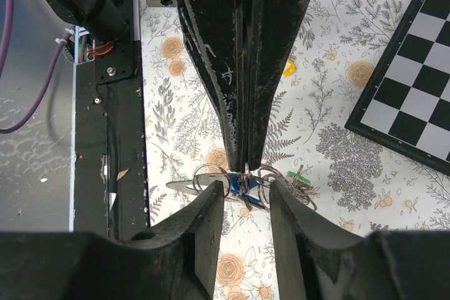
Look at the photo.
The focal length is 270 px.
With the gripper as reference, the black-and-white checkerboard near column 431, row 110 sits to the right.
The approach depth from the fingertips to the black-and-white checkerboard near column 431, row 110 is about 17.3 cm.
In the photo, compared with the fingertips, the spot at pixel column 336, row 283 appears lower.
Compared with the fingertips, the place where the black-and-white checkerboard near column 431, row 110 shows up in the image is higher.
